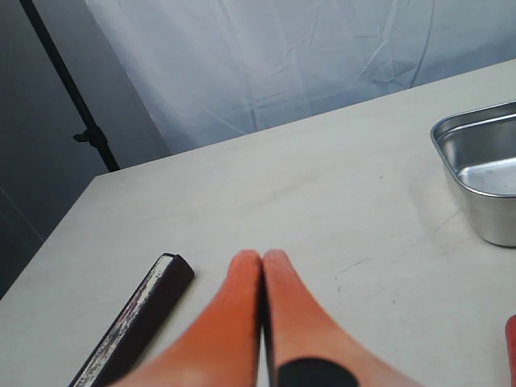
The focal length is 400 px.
> Are both of these false from the camera's view: 'the dark flat bar is right of the gripper' and 'the gripper is left of the dark flat bar'?
yes
> With pixel x growing to the right, is the gripper's x-coordinate larger or smaller than the dark flat bar's in the camera image?
larger
